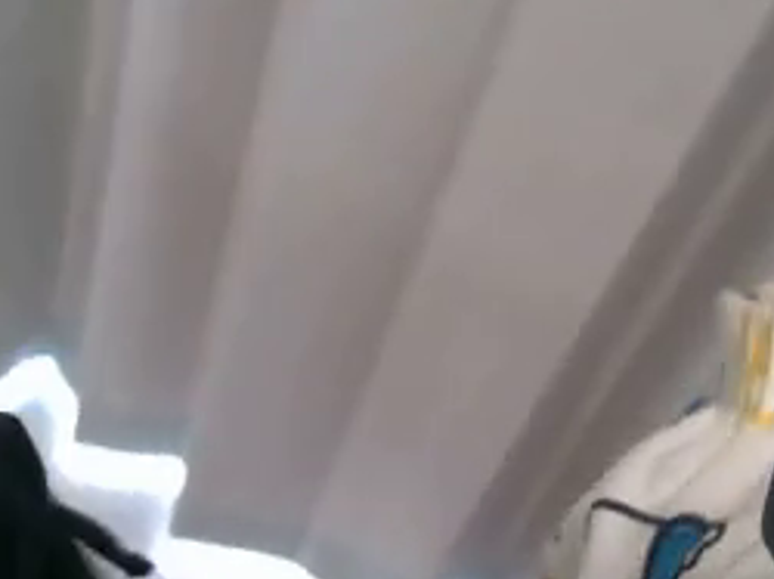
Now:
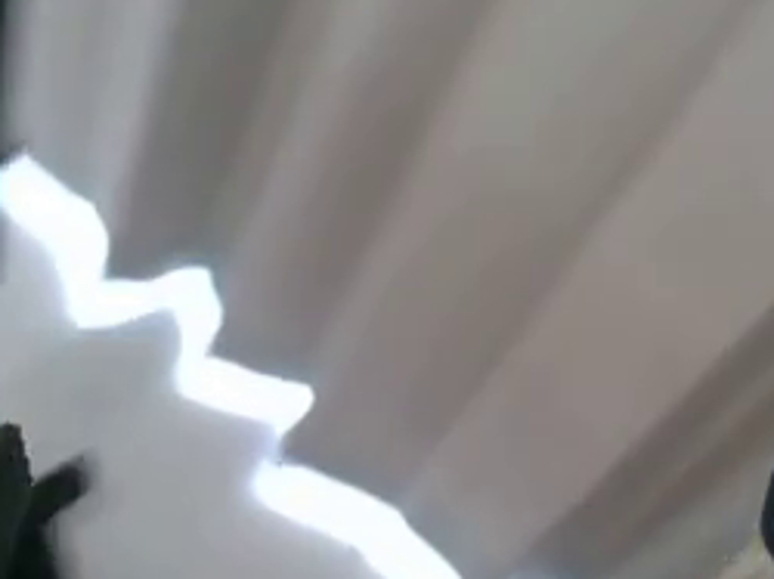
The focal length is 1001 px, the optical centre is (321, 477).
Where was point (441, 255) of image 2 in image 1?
[283, 298]
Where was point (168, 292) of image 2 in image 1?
[19, 388]
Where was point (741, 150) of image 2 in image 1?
[545, 140]
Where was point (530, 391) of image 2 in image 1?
[402, 411]
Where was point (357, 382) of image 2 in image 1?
[230, 439]
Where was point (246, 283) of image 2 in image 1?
[99, 359]
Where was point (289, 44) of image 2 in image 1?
[84, 121]
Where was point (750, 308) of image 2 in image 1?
[591, 288]
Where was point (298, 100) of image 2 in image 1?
[106, 174]
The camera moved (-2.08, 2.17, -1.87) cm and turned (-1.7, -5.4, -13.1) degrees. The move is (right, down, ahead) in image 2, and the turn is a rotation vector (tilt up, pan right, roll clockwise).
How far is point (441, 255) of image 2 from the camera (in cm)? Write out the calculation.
Match in image 1: (283, 298)
Lens distortion: small
Without the rotation = (283, 298) rotated by (1.7, 5.4, 13.1) degrees = (422, 274)
Parallax in x = 422 - 441 = -19 px
Pixels from centre = 422 - 321 = 101 px
Depth = (focal length × move right - pixels from centre × move ahead) / parallax = (1001 × (-2.08) - 101 × (-1.87)) / (-19) = (-2082.08 - (-188.87)) / (-19) = -1893.21 / (-19) = 99.6 cm
